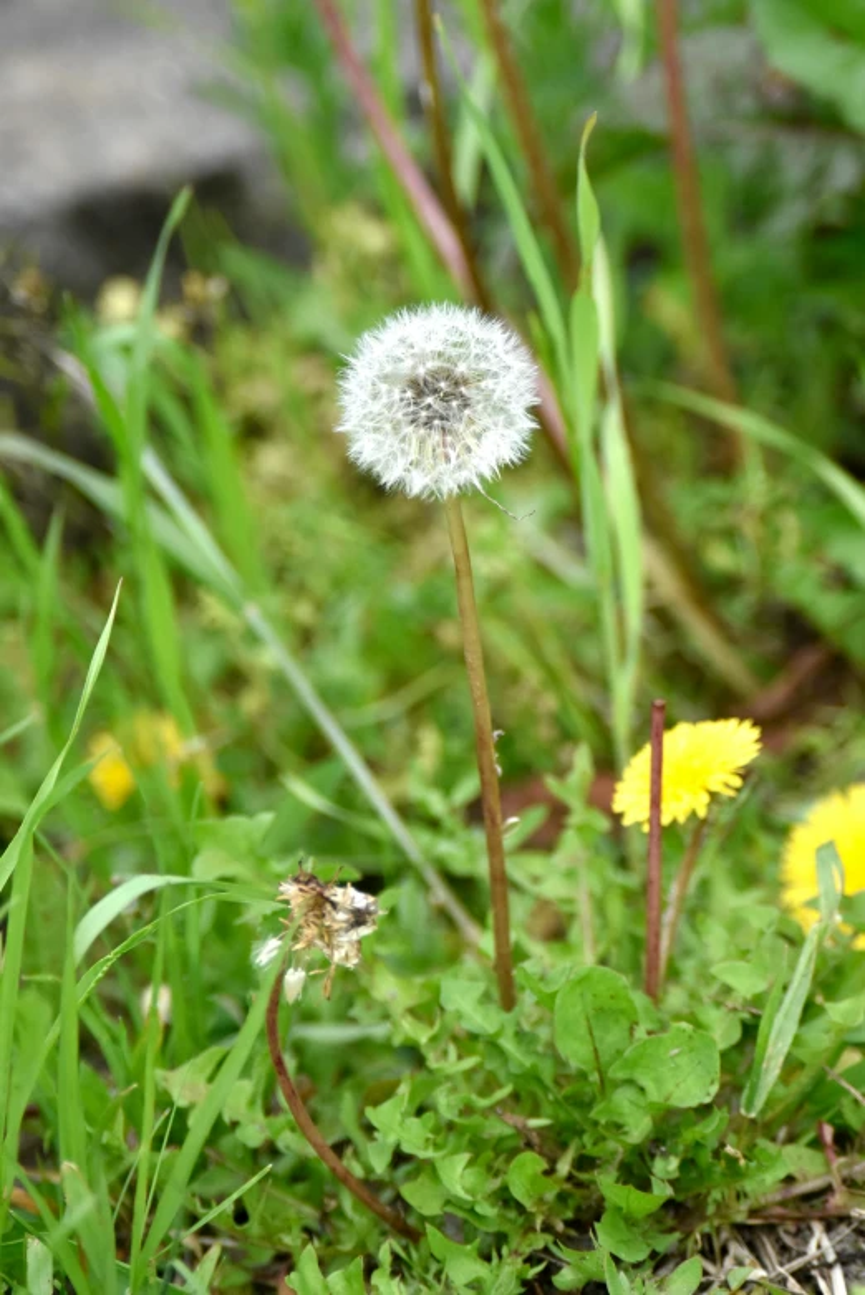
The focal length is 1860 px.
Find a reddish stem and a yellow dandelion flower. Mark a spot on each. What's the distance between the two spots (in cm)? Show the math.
Reddish stem: at (655, 850), depth ≈ 43.0 cm
Yellow dandelion flower: at (688, 770), depth ≈ 44.4 cm
Difference in the image plane ≈ 2.0 cm
Depth difference = 44.4 - 43.0 = 1.4 cm
Distance = sqrt(difference in the image plane^2 + depth difference^2) = sqrt(2.0^2 + 1.4^2) = 2.4 cm
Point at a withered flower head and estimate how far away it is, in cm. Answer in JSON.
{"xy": [323, 921], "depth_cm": 38.9}
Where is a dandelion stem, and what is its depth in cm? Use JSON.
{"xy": [484, 749], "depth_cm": 42.0}
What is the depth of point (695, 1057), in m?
0.419
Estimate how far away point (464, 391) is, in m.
0.400
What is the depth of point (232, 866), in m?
0.473
